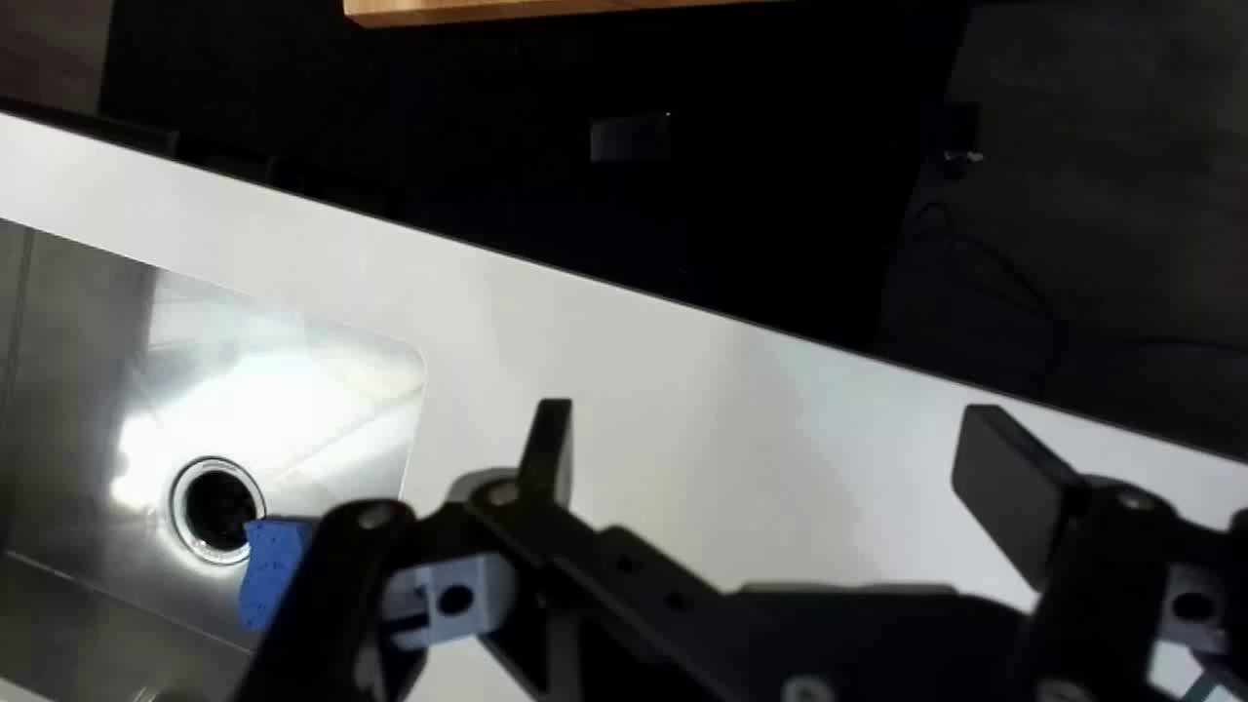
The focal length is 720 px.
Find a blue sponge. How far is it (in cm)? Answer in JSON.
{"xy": [271, 571], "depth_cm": 73.2}
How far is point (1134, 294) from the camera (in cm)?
128.6
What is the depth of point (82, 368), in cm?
79.0
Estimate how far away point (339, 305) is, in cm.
52.9
